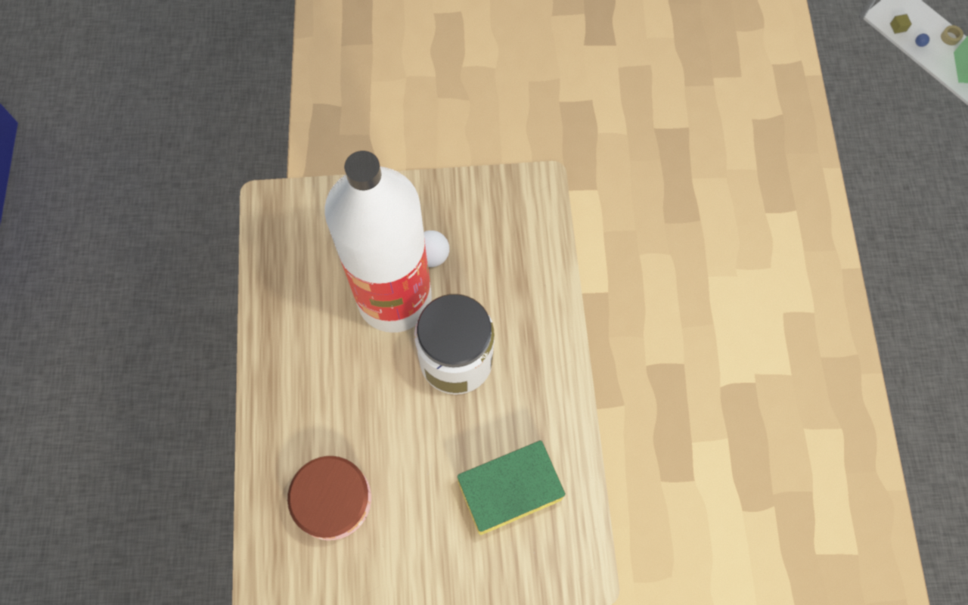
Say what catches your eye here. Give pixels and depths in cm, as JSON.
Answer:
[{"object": "ball", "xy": [435, 248], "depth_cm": 99.9}, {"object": "can", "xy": [329, 497], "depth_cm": 90.5}]

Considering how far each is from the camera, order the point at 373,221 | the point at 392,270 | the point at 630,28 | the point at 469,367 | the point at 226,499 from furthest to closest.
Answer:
1. the point at 226,499
2. the point at 630,28
3. the point at 469,367
4. the point at 392,270
5. the point at 373,221

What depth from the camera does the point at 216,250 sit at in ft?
6.556

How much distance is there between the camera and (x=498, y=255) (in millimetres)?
1040

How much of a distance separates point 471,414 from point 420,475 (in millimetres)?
88

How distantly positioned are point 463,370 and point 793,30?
0.671 meters

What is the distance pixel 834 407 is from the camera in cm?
98.1

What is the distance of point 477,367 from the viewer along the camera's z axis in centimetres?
90.2

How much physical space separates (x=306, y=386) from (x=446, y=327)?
0.201 meters

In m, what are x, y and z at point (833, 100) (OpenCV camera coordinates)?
(0.869, -0.503, 2.156)

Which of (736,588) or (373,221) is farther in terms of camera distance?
(736,588)

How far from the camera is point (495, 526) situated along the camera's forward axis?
35.61 inches

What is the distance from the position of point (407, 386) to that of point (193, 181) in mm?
1292

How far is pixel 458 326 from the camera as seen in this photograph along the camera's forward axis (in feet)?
2.912

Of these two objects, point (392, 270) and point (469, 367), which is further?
point (469, 367)

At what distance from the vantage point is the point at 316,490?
907 mm

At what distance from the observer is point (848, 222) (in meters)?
1.062

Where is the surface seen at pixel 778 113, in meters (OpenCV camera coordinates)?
(0.379, -0.243, 1.115)
